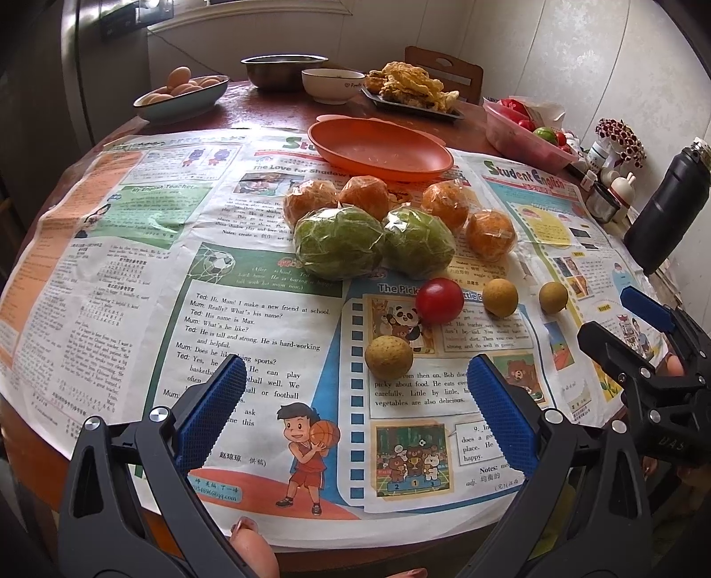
How far does the spot at pixel (341, 348) lie from the point of view of this shot? Measure in centimetres. 15 centimeters.
I need to know which of the spot at pixel (149, 279) and the spot at pixel (205, 412) is farther from the camera. The spot at pixel (149, 279).
what is distance of the spot at pixel (417, 235) to the camera
Measure in centimetres. 16 centimeters.
The spot at pixel (229, 214) or the spot at pixel (304, 254), which one's closer? The spot at pixel (304, 254).
The spot at pixel (381, 383) — depth? Measure in centimetres. 14 centimeters.
